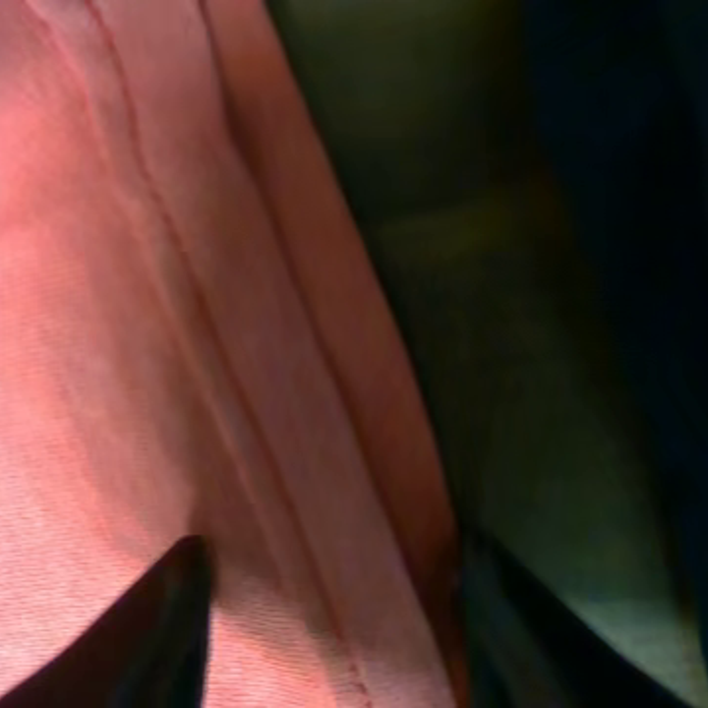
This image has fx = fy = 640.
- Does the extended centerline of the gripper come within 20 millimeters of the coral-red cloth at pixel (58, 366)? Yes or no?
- No
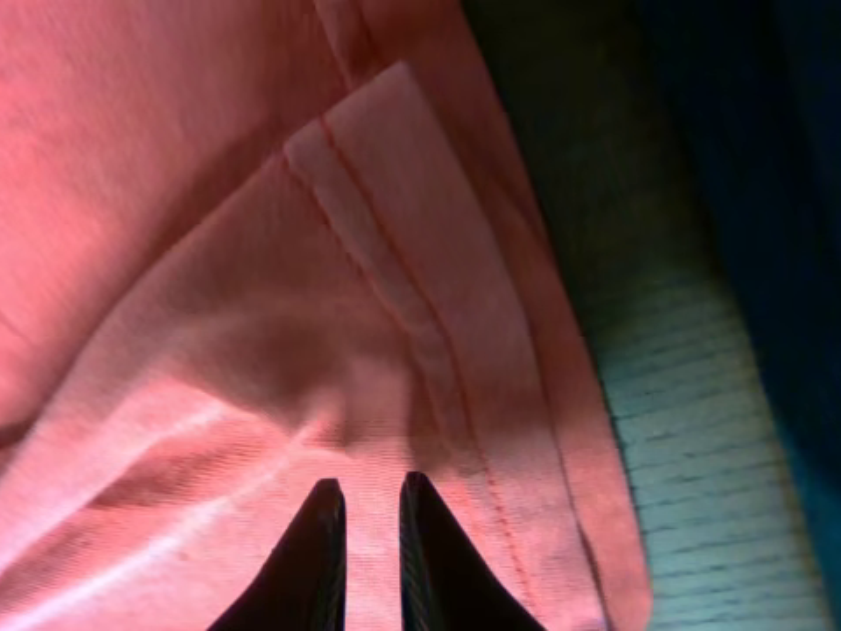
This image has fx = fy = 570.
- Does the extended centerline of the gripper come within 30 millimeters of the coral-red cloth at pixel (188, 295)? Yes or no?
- No
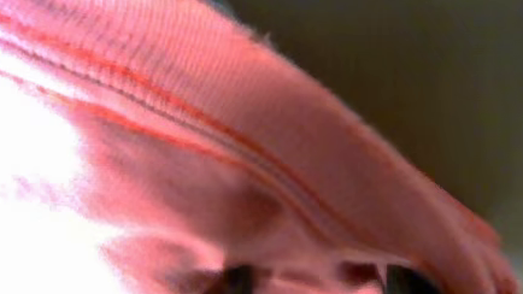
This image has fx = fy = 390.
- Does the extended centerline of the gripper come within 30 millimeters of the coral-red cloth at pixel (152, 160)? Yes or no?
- No
